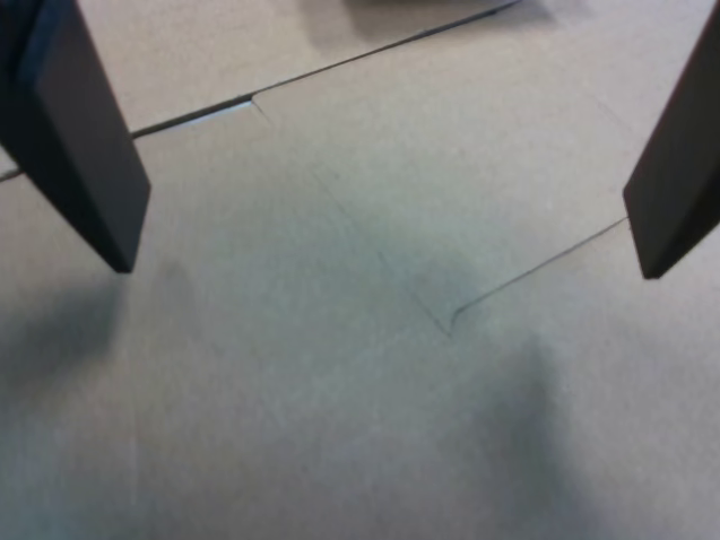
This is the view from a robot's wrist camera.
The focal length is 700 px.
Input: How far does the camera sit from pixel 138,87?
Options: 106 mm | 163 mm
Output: 163 mm
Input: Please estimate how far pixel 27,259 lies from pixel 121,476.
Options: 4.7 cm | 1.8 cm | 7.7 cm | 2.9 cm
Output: 4.7 cm
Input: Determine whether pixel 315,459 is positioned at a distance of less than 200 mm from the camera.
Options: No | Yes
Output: Yes
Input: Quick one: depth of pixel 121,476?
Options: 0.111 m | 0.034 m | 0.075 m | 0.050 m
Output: 0.111 m
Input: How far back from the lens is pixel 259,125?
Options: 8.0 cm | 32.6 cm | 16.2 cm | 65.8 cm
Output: 16.2 cm
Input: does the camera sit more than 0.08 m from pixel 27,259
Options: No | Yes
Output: Yes
